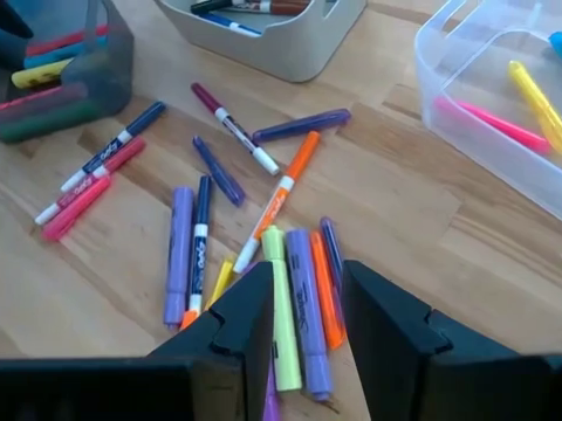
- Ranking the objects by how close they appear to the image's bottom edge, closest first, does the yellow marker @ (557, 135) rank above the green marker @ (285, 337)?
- No
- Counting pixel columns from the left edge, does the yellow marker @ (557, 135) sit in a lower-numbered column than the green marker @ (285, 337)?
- No
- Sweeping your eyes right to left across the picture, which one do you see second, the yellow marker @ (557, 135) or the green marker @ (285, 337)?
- The green marker
